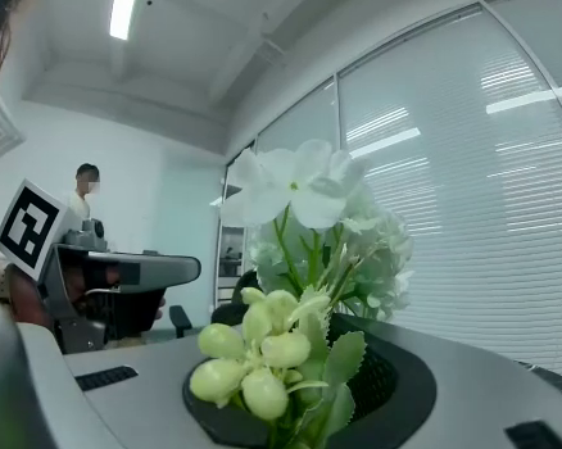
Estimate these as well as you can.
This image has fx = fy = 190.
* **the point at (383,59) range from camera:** 82.9 cm
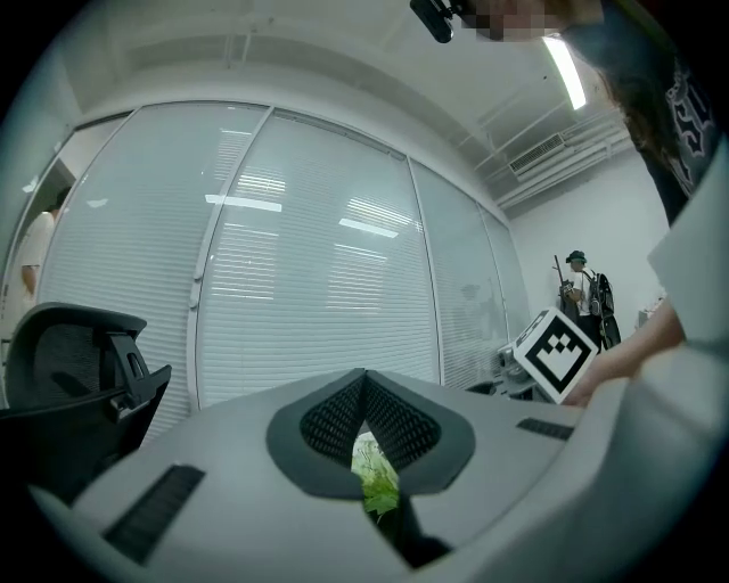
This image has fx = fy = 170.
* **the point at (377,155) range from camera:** 102.2 cm
